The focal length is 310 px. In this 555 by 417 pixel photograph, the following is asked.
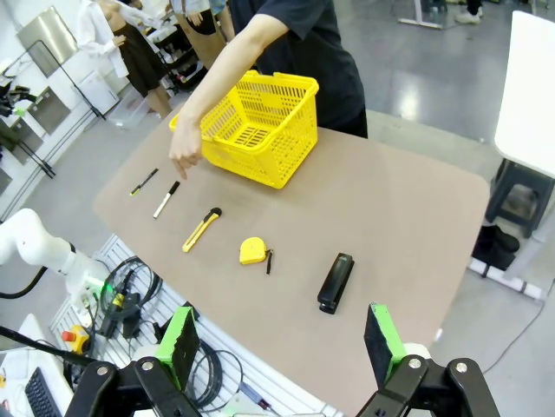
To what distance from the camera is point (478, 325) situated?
1.198 metres

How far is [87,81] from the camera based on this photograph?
135.93 inches

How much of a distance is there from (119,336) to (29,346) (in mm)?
410

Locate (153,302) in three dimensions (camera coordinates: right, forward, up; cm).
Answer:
(-38.9, 91.7, -27.2)

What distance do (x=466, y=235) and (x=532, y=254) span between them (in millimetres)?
741

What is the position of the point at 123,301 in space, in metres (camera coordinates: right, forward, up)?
(-0.509, 0.932, -0.283)

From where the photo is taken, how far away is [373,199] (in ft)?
2.302

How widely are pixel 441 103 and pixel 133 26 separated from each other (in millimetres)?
2436

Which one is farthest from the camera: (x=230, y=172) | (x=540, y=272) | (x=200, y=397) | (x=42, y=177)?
(x=42, y=177)

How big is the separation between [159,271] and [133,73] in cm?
203.3

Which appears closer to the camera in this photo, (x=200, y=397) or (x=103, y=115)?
(x=200, y=397)

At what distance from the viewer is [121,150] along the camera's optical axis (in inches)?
119.29

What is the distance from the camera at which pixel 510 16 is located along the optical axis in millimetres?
2453

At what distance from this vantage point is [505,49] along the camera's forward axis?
7.121ft

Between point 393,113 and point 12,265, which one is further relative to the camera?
point 12,265

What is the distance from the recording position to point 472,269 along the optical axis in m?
1.342

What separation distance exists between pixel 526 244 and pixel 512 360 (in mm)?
564

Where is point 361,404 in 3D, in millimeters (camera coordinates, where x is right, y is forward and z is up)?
(150, 480, -335)

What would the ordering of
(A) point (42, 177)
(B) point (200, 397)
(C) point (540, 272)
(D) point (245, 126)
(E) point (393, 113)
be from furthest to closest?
(A) point (42, 177) → (E) point (393, 113) → (C) point (540, 272) → (D) point (245, 126) → (B) point (200, 397)

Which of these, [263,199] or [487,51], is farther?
[487,51]

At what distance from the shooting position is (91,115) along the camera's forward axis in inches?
153.01

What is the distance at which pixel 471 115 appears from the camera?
1.891 m

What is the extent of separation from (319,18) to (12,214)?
185.18 inches
